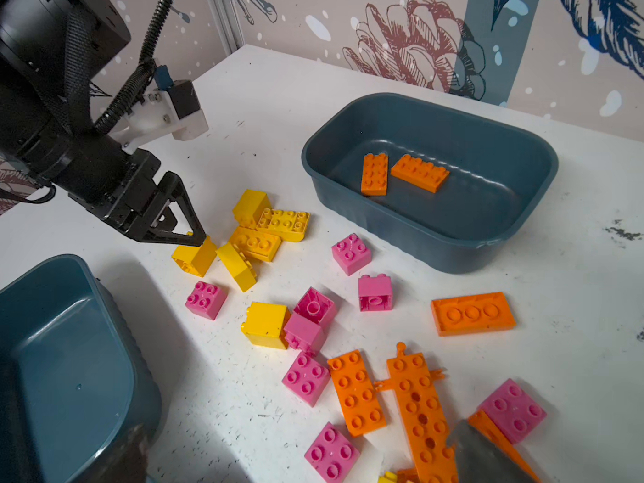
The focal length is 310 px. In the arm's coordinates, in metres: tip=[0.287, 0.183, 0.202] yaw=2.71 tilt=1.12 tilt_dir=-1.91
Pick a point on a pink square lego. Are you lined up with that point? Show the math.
Pink square lego: pixel (333, 456)
Going straight down, the gripper lands at: (345, 482)
Error right in the image ≈ -0.007 m
Error up in the image ≈ 0.015 m
Image right, in the arm's axes = (cos(yaw), sin(yaw)) = (cos(2.71), sin(2.71)) = (-0.908, 0.418)
Image up, in the arm's axes = (-sin(yaw), cos(yaw)) = (-0.418, -0.908)
Move = error right × image right + error up × image up = -0.007 × (-0.908, 0.418) + 0.015 × (-0.418, -0.908) = (0.000, -0.017) m
New position = tip + move = (0.287, 0.183) + (0.000, -0.017) = (0.287, 0.166) m
Distance to move = √(0.000² + (-0.017)²) = 0.017 m
Lined up (within 0.02 m)? 0.017 < 0.02, so yes
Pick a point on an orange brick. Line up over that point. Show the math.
Orange brick: pixel (483, 312)
Going straight down, the gripper lands at: (345, 482)
Error right in the image ≈ 0.137 m
Error up in the image ≈ 0.118 m
Image right, in the arm's axes = (cos(yaw), sin(yaw)) = (cos(2.71), sin(2.71)) = (-0.908, 0.418)
Image up, in the arm's axes = (-sin(yaw), cos(yaw)) = (-0.418, -0.908)
Move = error right × image right + error up × image up = 0.137 × (-0.908, 0.418) + 0.118 × (-0.418, -0.908) = (-0.174, -0.050) m
New position = tip + move = (0.287, 0.183) + (-0.174, -0.050) = (0.113, 0.133) m
Distance to move = √((-0.174)² + (-0.050)²) = 0.181 m
Lined up to begin with (within 0.02 m)? 0.181 ≥ 0.02, so no
